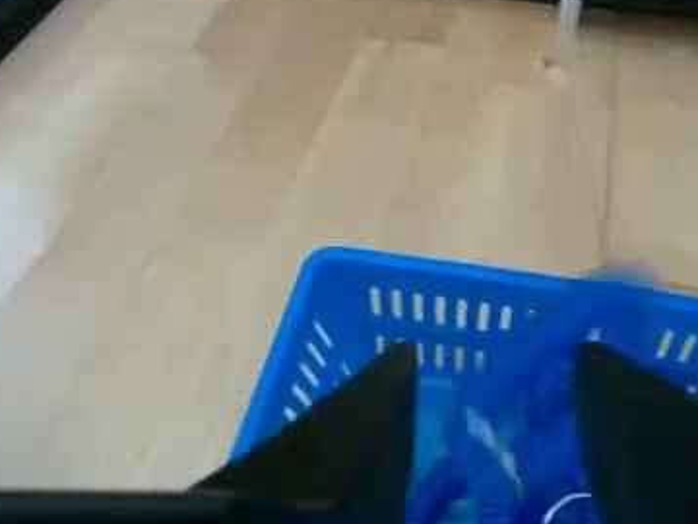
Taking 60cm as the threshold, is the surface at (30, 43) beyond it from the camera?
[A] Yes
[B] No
[B]
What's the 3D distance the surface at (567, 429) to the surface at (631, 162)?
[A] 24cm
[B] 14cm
[B]
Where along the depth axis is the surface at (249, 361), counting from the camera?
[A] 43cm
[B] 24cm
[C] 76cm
[B]
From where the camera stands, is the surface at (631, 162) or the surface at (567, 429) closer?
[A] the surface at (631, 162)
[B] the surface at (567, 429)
[B]
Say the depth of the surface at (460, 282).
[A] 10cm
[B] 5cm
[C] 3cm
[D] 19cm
[D]
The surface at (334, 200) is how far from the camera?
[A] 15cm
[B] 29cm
[B]
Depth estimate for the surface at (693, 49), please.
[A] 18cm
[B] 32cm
[B]
